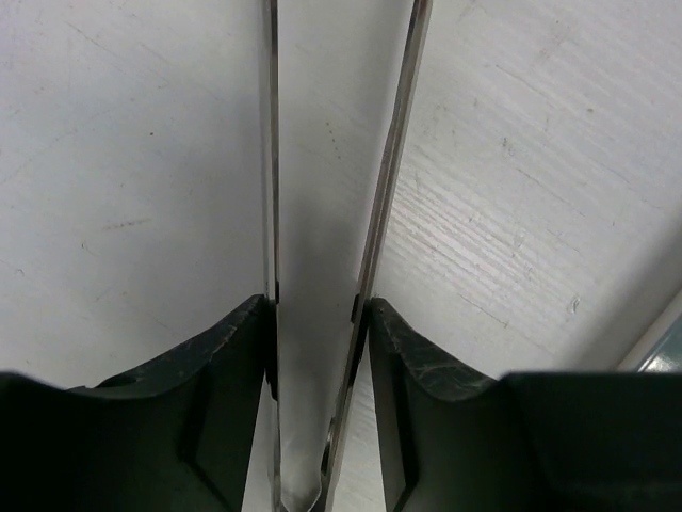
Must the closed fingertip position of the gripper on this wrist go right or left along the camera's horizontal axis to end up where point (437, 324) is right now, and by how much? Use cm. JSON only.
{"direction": "right", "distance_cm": 4.4}

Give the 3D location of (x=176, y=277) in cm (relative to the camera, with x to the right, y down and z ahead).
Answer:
(-5.6, 0.6, 15.0)

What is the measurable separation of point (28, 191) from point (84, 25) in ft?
0.20

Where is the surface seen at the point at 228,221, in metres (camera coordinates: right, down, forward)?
(-0.037, -0.014, 0.148)

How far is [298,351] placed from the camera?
15.5 cm

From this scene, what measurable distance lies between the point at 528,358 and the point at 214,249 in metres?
0.12

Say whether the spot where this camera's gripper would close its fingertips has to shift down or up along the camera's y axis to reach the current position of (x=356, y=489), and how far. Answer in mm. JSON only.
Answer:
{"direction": "down", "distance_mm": 74}

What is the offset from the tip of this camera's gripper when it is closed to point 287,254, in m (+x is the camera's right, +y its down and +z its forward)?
(-0.011, -0.019, 0.000)

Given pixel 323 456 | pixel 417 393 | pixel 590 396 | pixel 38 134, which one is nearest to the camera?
pixel 590 396

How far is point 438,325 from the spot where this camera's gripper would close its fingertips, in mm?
45

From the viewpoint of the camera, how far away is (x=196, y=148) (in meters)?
0.14

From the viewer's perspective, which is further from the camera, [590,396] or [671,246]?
[671,246]

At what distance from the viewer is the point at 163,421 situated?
0.06m

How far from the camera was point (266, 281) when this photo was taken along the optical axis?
151 mm

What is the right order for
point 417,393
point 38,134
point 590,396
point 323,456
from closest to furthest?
point 590,396
point 417,393
point 38,134
point 323,456

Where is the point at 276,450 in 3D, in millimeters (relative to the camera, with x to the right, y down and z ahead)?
(-22, 74, 161)

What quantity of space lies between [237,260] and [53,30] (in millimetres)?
97

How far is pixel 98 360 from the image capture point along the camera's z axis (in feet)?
0.51

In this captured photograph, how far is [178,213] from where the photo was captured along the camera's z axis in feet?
0.48

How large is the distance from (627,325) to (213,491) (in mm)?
152

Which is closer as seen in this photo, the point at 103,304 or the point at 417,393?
the point at 417,393

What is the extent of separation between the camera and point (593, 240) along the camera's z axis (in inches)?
5.90

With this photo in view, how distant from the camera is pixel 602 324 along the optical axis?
0.15 meters

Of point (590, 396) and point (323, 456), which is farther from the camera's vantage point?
point (323, 456)

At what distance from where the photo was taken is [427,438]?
6.0 centimetres

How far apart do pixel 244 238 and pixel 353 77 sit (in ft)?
0.22

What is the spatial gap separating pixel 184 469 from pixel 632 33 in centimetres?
18.2
